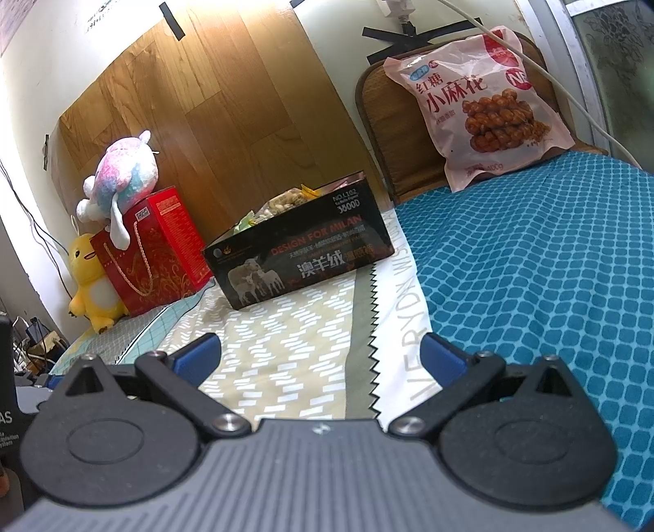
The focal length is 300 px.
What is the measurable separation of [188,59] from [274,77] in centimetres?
17.5

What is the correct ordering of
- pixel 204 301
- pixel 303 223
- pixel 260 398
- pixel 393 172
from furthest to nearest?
1. pixel 393 172
2. pixel 204 301
3. pixel 303 223
4. pixel 260 398

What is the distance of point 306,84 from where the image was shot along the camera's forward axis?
0.42 m

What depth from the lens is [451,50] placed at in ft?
1.10

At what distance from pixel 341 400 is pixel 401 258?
0.523 feet

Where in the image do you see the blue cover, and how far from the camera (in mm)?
(531, 266), 172 mm

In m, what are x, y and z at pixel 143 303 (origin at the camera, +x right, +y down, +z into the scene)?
(-0.348, 0.086, 0.528)

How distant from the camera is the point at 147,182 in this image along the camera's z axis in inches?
18.10

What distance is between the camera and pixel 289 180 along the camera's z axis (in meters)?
0.51

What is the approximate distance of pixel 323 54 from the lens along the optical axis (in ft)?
1.36

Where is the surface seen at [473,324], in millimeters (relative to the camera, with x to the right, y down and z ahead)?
(92, 38, 162)

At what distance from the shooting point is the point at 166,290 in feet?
1.67

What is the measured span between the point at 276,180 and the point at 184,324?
284mm

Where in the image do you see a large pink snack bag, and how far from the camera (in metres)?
(478, 107), 0.320 metres

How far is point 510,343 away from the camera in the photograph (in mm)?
132

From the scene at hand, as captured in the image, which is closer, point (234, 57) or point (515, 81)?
point (515, 81)

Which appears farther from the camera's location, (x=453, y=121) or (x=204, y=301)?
(x=204, y=301)

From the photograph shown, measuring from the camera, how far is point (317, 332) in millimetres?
232

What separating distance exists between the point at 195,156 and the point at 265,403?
0.47m
